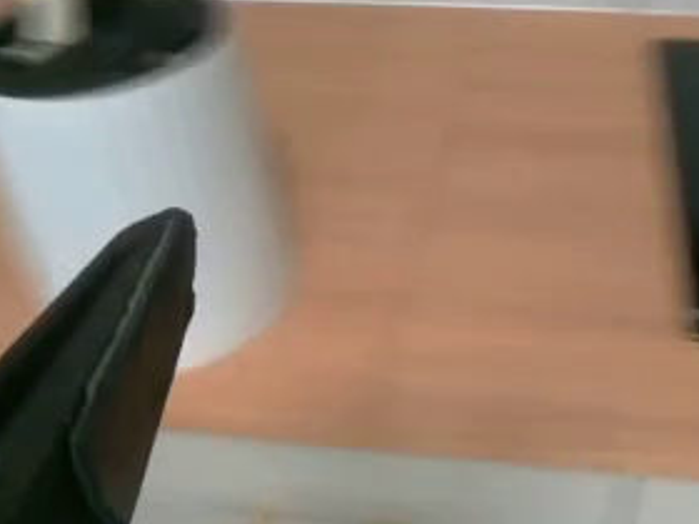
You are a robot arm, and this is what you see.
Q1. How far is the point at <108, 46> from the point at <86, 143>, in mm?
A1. 60 millimetres

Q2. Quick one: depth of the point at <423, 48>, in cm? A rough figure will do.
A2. 83 centimetres

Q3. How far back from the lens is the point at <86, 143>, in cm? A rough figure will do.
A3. 44 centimetres

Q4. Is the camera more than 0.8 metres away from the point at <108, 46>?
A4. No

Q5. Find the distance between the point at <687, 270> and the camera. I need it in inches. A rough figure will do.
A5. 22 inches

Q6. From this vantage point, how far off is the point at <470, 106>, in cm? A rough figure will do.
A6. 75 centimetres

